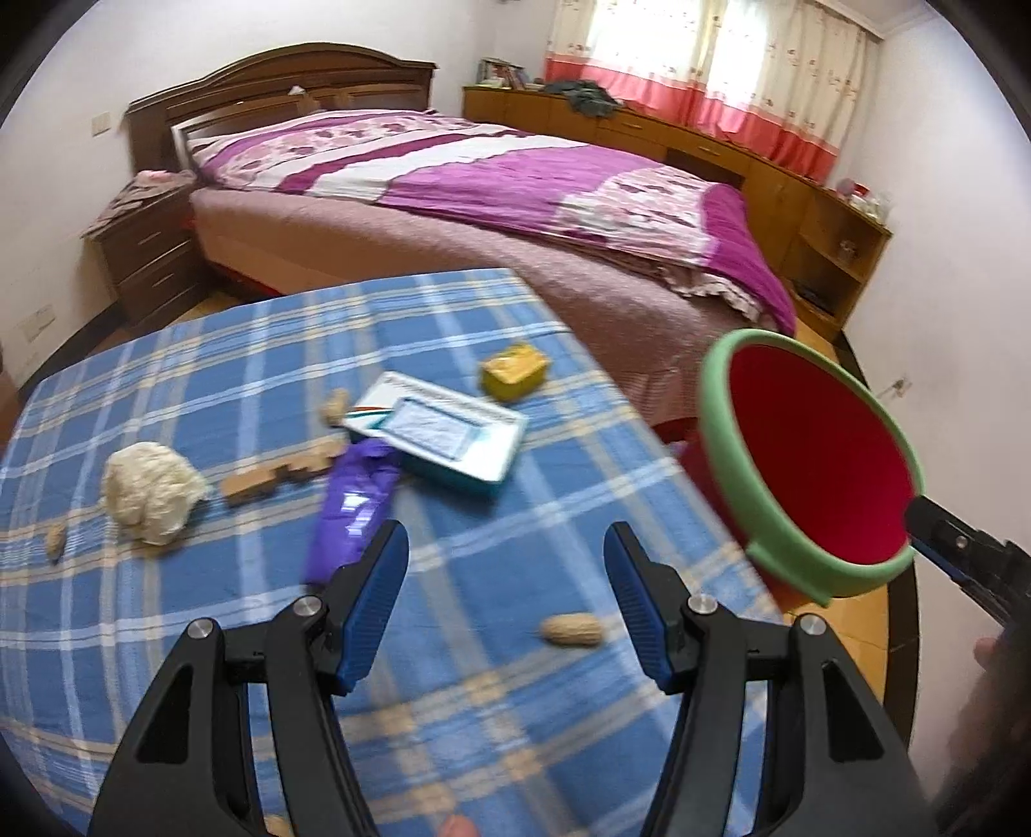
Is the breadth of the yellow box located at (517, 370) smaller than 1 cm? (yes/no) no
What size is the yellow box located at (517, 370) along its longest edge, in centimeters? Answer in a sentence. The maximum extent of the yellow box located at (517, 370) is roughly 4.7 cm.
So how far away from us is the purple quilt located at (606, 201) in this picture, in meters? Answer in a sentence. The range from the camera to the purple quilt located at (606, 201) is 0.692 m.
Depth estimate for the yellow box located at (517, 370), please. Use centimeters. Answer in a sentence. The range from the camera to the yellow box located at (517, 370) is 24.9 cm.
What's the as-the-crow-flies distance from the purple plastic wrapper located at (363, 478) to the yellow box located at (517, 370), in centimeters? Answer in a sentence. The vector from the purple plastic wrapper located at (363, 478) to the yellow box located at (517, 370) has a length of 12.0 cm.
